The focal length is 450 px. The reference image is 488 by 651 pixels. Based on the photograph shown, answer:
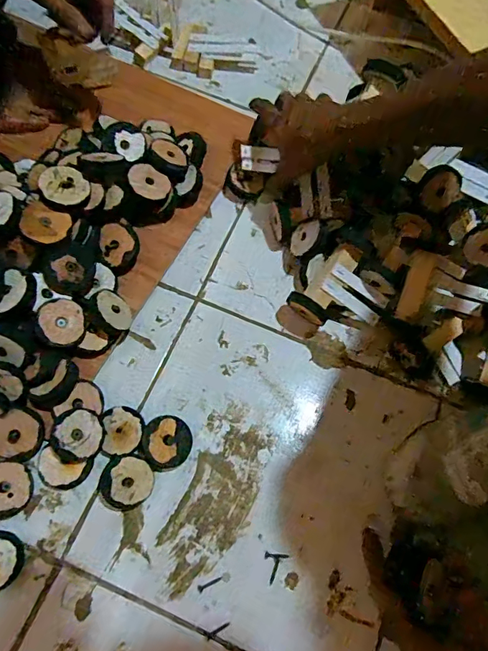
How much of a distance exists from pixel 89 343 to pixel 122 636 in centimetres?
27.9

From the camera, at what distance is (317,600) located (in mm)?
426

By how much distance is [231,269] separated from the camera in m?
0.550

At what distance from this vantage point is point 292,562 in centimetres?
43.7

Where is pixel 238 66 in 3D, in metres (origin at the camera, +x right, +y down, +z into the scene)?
(-0.008, -0.380, 0.656)

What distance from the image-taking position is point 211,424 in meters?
0.478

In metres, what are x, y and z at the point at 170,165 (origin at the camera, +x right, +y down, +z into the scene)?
(-0.087, -0.191, 0.534)

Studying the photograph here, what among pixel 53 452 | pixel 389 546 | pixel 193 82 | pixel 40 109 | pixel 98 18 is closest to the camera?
pixel 389 546

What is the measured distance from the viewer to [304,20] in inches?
28.10

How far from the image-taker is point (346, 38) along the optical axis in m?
0.681

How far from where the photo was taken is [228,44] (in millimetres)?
658

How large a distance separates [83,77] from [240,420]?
498 millimetres

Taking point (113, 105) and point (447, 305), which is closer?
point (447, 305)

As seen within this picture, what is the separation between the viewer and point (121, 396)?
0.476 metres

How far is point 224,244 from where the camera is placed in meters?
0.562

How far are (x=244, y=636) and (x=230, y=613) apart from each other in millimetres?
24

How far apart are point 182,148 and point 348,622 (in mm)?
546

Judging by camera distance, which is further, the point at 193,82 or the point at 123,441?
the point at 193,82

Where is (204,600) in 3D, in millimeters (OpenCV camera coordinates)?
(-37, 257, 418)

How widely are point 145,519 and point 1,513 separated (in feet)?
0.438

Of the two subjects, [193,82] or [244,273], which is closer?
[244,273]

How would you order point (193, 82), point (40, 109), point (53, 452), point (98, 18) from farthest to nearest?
point (193, 82) > point (40, 109) > point (98, 18) > point (53, 452)

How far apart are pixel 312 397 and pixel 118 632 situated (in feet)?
0.952
